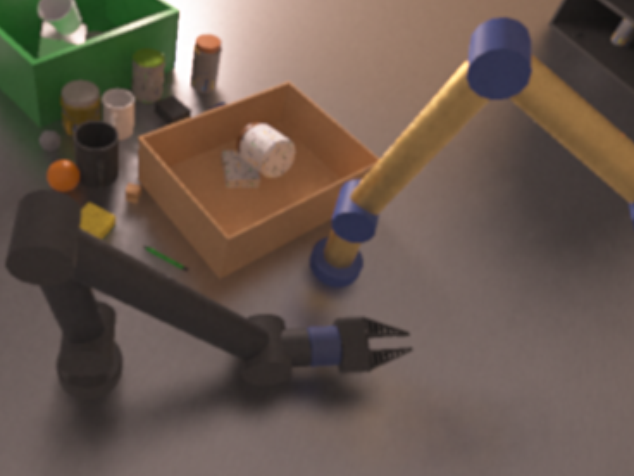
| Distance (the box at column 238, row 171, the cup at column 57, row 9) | 2.0 feet. |
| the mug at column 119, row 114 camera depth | 4.1 feet. |
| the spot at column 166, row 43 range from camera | 4.7 feet. |
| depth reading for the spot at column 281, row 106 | 4.7 feet. |
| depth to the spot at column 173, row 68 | 5.0 feet. |
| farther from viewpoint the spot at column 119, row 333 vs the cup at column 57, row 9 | The cup at column 57, row 9. |
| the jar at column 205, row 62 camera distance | 4.6 feet. |
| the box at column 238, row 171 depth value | 4.3 feet. |
